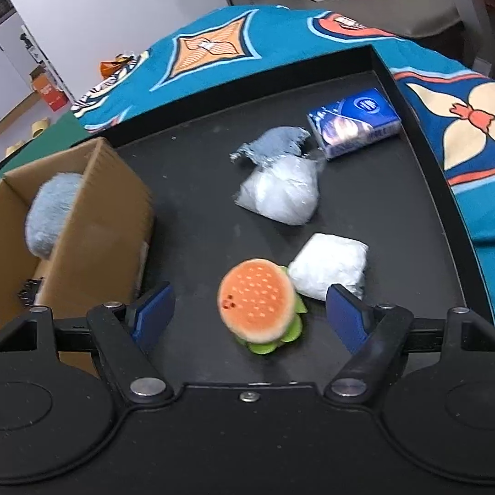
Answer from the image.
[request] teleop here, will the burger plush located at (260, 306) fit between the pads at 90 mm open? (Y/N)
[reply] Y
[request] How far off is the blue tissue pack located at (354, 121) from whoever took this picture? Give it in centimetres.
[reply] approx. 26.8 cm
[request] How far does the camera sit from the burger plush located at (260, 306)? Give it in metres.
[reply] approx. 0.194 m
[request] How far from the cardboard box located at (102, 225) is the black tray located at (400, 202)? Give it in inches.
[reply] approx. 8.5 in
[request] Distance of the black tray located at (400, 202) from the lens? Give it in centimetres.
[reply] approx. 23.6 cm
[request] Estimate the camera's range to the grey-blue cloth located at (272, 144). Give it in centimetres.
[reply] approx. 28.2 cm
